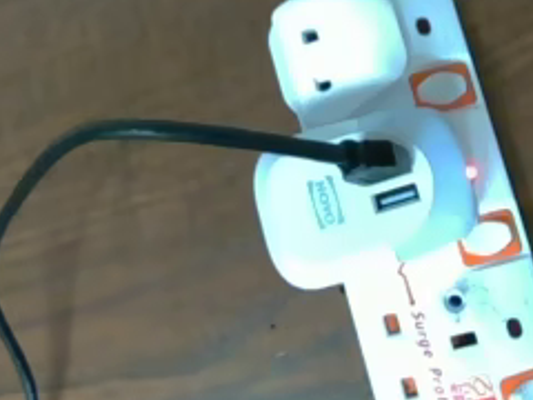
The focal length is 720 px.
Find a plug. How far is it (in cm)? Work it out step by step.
Position in the image: (338, 221)
Opposite edges: (263, 223), (464, 168)
Apparent size = √((464 − 263)² + (223 − 168)²) = 208 px
Real size ≈ 6.7 cm
Distance from the camera = focal length × real size / apparent size = 720 × 6.7 / 208 = 23.2 cm
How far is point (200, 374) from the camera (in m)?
0.300
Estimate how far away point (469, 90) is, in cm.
25.6
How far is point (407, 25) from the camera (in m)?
0.260
